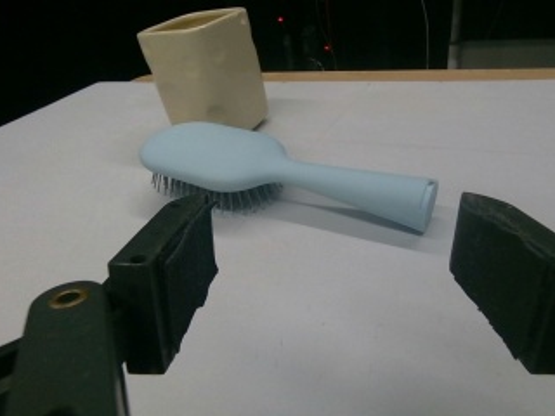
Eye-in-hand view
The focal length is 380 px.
Give the depth of the brush at column 283, row 174 relative to the camera. Write numbers in words. -> Twenty-five centimetres
Of the point at column 255, row 319 and the point at column 75, row 236, which one is farther from the camera? -> The point at column 75, row 236
Estimate how far from the lens the point at column 396, row 323 is. Write numbers in words. -> Seventeen centimetres
What's the camera's distance to the point at column 481, row 117? Write numbers in words. -> Thirty-one centimetres
Does the point at column 517, row 325 fall at a range of less than 20 centimetres from the camera? -> Yep
Does the camera see the point at column 417, row 99 from a shorter distance than the point at column 411, row 224? -> Nope
